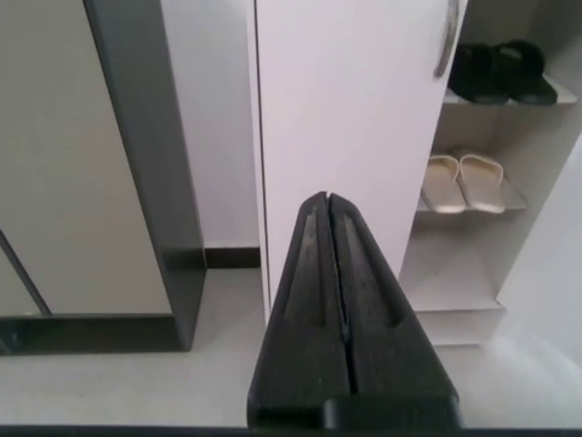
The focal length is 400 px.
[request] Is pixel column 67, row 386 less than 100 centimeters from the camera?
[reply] Yes
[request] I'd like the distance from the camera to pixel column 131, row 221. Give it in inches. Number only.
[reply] 23.7
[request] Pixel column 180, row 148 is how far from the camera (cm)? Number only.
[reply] 76.6
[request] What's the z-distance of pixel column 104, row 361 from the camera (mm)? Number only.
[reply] 814
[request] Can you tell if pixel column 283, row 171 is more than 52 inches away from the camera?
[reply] No
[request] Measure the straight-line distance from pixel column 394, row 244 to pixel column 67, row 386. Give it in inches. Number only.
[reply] 27.0
